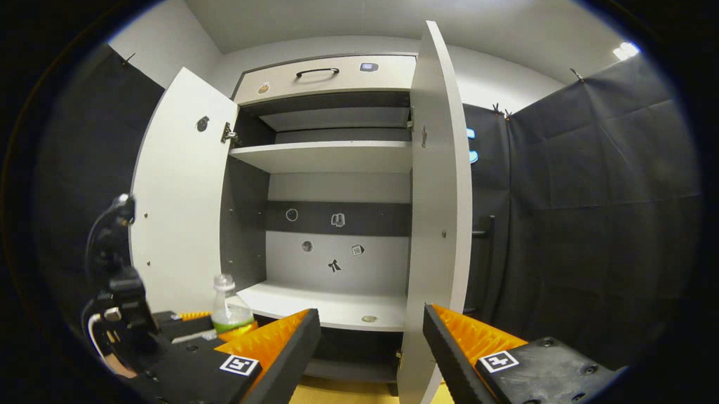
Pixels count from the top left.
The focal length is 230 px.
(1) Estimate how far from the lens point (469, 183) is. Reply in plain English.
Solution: The image puts point (469, 183) at a depth of 18.8 cm.
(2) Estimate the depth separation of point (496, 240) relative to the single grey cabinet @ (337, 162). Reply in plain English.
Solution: In this image, point (496, 240) is behind the single grey cabinet @ (337, 162) by roughly 37.8 cm.
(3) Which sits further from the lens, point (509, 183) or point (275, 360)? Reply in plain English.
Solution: Depth comparison of point (275, 360) and point (509, 183): the farther is point (509, 183).
